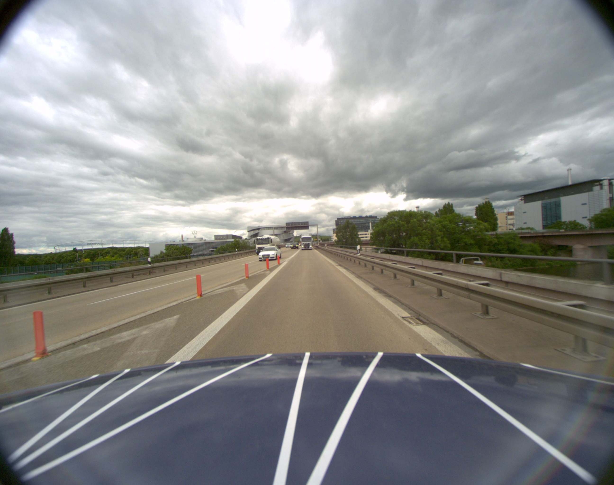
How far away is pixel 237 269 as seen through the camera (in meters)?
15.9

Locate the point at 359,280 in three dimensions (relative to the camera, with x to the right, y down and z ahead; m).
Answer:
(2.16, 1.52, 9.07)

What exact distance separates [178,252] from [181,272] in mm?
56320

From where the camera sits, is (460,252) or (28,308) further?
(460,252)

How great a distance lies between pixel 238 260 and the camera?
26070 millimetres

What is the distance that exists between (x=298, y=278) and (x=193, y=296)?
449cm

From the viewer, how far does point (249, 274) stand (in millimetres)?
12184

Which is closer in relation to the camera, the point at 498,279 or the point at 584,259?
the point at 498,279

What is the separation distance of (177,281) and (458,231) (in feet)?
283

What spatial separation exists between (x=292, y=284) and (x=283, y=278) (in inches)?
61.4

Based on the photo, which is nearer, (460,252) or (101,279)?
(101,279)

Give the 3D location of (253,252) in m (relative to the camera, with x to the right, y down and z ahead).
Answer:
(-10.17, 1.41, 40.34)

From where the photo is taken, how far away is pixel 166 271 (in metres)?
17.3

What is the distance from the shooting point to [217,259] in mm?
26997

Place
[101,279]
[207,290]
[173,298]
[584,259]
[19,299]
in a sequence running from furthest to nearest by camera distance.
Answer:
[584,259]
[101,279]
[19,299]
[207,290]
[173,298]

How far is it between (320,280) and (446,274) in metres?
4.93

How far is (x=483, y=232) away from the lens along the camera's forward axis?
72.9 meters

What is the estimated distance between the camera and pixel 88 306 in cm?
745

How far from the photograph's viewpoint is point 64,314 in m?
6.63

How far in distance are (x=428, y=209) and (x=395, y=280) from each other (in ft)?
253

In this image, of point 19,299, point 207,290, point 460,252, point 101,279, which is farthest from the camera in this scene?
point 460,252

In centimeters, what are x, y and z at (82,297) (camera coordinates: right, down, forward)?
(-1008, 235, 963)

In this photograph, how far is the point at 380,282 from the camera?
27.1 ft
